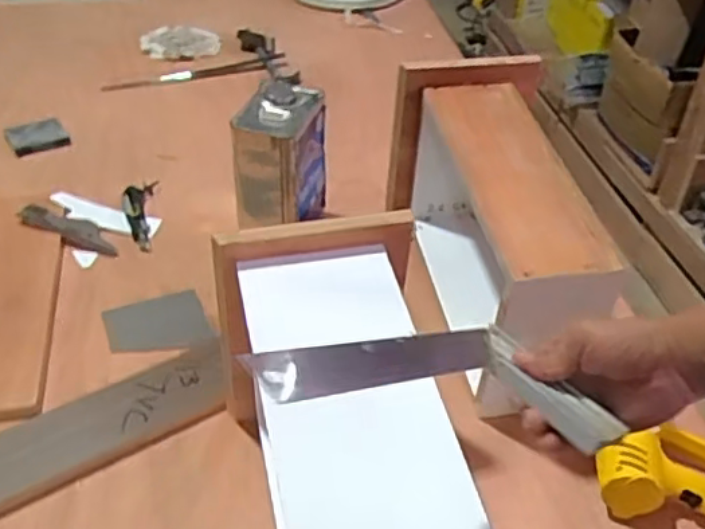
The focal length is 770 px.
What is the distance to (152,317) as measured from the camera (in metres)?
1.169

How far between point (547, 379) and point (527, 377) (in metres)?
0.017

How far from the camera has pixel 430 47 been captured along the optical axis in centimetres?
193.2

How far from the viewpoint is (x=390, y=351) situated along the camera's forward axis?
1.731 feet

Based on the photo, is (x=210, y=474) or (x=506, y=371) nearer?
(x=506, y=371)

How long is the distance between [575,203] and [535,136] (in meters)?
0.155

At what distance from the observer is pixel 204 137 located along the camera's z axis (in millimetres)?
1567

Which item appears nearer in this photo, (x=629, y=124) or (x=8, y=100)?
(x=8, y=100)

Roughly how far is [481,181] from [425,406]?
0.446m

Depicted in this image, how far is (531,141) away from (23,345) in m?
0.954

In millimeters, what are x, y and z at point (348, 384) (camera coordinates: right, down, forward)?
(-2, 75, 476)

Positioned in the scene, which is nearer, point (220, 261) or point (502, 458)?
point (220, 261)

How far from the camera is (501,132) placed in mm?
1075

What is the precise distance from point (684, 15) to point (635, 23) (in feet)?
0.662

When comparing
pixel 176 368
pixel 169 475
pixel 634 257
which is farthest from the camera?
pixel 634 257

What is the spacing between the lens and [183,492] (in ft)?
3.016

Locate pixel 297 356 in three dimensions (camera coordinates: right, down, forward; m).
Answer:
(-0.035, 0.058, 0.481)

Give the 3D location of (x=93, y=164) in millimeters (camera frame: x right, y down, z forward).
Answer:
(-495, -191, 1466)

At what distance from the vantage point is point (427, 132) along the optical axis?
116.8cm

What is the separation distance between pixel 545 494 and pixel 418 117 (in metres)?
0.562

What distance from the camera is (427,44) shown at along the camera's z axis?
1.931 meters

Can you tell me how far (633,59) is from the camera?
73.55 inches

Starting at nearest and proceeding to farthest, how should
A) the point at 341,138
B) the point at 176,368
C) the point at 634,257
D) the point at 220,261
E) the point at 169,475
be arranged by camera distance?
1. the point at 220,261
2. the point at 169,475
3. the point at 176,368
4. the point at 341,138
5. the point at 634,257
